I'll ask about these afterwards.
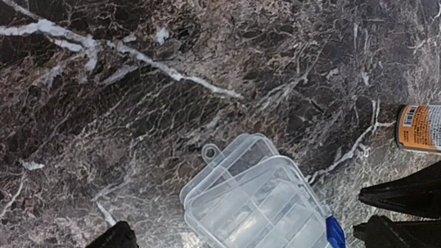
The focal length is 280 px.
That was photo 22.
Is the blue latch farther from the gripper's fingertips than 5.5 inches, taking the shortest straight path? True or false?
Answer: false
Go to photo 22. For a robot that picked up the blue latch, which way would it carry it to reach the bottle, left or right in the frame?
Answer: right
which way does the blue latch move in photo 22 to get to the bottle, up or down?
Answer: up
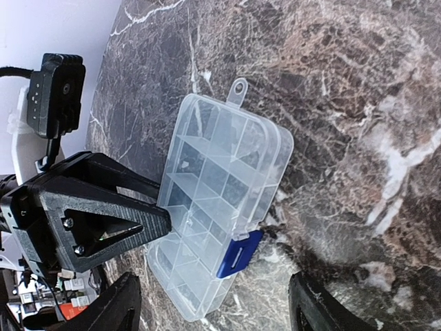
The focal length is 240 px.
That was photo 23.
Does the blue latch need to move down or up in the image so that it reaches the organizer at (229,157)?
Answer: up
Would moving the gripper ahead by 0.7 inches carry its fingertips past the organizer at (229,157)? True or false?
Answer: false
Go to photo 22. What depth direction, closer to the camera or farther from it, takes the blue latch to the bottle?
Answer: farther
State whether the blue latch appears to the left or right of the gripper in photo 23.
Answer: right
